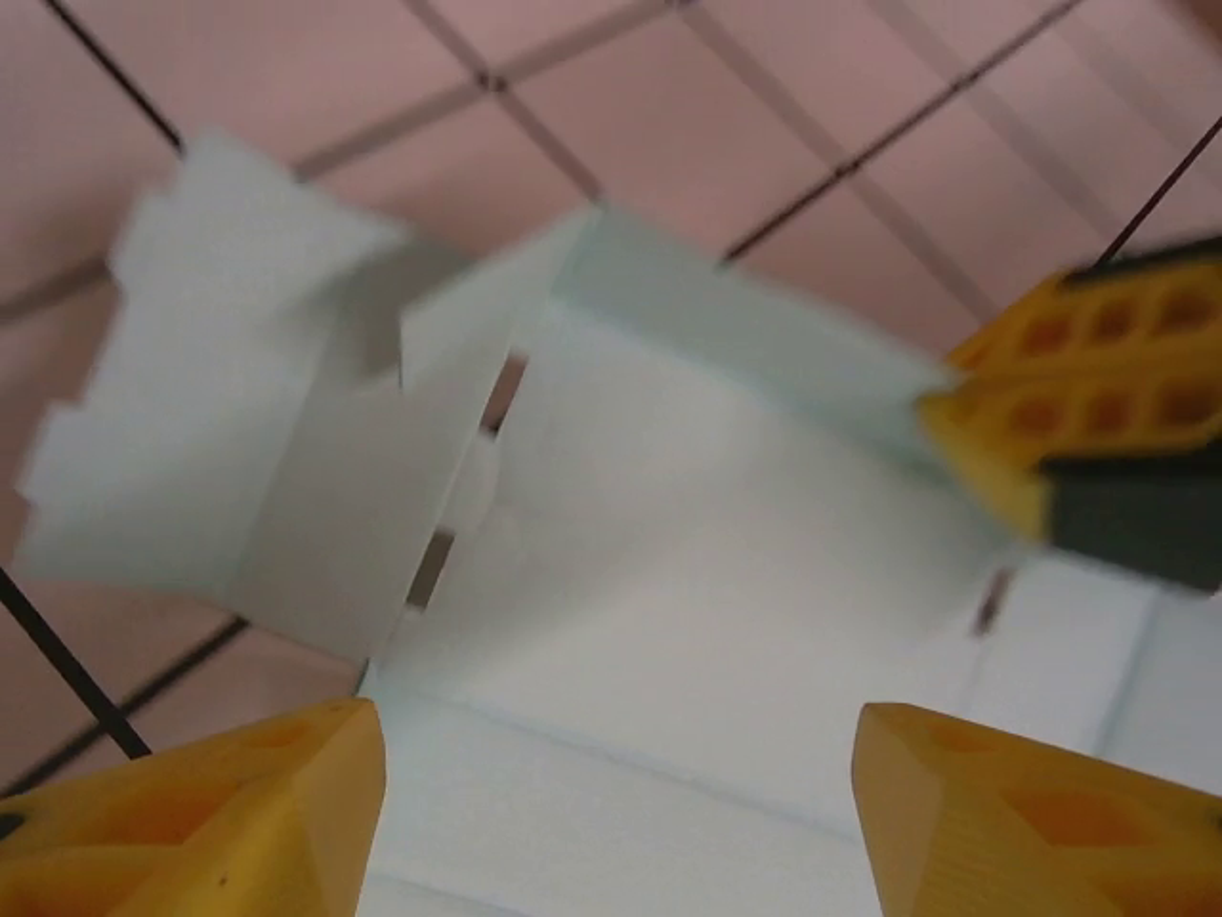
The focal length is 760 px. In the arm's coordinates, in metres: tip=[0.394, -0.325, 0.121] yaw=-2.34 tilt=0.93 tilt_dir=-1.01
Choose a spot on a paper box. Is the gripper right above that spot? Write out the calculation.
Paper box: pixel (669, 535)
Where the gripper would land: (487, 772)
Error right in the image: about 0.041 m
Error up in the image: about 0.057 m
Image right, in the arm's axes = (cos(yaw), sin(yaw)) = (cos(-2.34), sin(-2.34)) = (-0.696, -0.718)
Image up, in the arm's axes = (-sin(yaw), cos(yaw)) = (0.718, -0.696)
Move = error right * image right + error up * image up = 0.041 * (-0.696, -0.718) + 0.057 * (0.718, -0.696) = (0.012, -0.069) m
Target = tip + move = (0.394, -0.325) + (0.012, -0.069) = (0.406, -0.394) m
Distance to move = sqrt(0.012^2 + (-0.069)^2) = 0.070 m
Lined up (within 0.02 m)? 0.070 >= 0.02, so no
